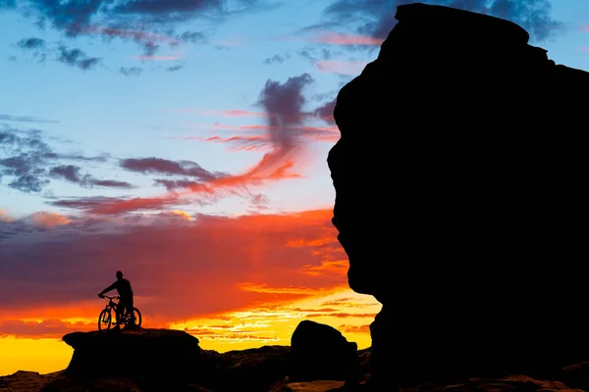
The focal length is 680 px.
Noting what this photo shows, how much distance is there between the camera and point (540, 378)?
22.1 metres

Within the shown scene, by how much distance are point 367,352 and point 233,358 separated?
342 inches

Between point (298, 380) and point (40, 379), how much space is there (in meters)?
15.2

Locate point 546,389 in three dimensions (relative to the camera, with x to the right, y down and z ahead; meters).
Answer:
(6.78, 5.22, 18.25)

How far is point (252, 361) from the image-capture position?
38125 millimetres

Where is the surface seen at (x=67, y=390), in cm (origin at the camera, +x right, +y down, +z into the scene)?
(-1137, 975, 3394)

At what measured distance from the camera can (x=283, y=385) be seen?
33.3 metres

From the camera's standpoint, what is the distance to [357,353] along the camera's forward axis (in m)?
38.2

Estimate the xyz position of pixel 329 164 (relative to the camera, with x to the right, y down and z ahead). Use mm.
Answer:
(1742, -1595, 33906)

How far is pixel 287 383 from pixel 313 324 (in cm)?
387

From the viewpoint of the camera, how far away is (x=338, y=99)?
33125mm

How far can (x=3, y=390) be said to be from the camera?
1435 inches

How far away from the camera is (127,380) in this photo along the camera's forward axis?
119 feet

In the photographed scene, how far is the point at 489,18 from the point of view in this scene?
2906 centimetres

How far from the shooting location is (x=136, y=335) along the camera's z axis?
122 ft
